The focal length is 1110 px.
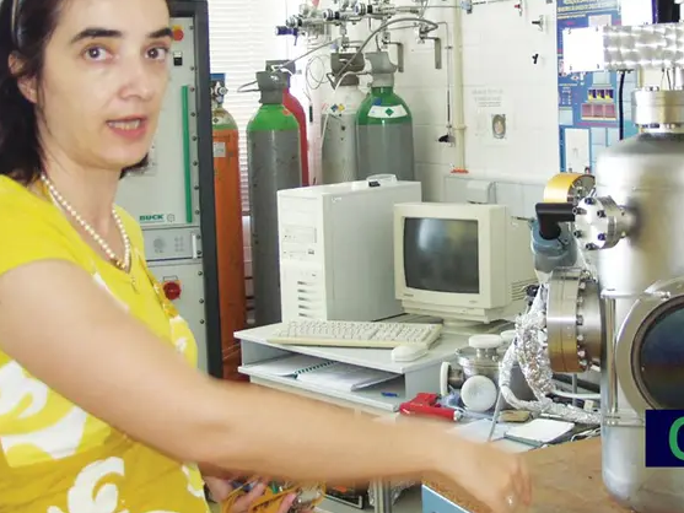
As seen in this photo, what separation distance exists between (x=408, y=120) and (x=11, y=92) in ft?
10.0

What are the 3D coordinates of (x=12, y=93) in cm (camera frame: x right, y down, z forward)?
(-34, -17, 116)

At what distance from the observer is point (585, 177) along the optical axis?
1493mm

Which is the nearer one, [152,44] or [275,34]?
[152,44]

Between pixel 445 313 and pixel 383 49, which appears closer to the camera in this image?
pixel 445 313

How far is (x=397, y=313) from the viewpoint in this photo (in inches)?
139

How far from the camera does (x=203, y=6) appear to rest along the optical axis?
3.79 meters

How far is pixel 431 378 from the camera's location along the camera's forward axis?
115 inches

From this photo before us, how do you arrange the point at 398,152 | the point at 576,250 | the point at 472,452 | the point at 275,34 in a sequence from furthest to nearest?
the point at 275,34, the point at 398,152, the point at 576,250, the point at 472,452

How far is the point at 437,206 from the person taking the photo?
3309 mm

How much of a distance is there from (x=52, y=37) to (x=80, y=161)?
133 millimetres

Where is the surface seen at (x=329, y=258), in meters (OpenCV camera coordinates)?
(-0.04, 0.01, 3.35)

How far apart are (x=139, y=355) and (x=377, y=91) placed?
10.8 feet

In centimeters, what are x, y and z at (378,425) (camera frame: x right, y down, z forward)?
(3, 15, 100)

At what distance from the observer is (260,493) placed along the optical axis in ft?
4.63

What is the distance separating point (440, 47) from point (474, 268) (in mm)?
1181

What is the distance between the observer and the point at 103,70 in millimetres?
1098

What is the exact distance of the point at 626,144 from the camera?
131 centimetres

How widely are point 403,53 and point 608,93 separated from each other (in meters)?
1.18

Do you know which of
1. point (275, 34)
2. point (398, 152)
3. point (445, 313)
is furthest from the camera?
point (275, 34)

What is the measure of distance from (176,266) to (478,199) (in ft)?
3.57

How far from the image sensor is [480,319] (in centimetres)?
323

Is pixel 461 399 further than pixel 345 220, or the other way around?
pixel 345 220
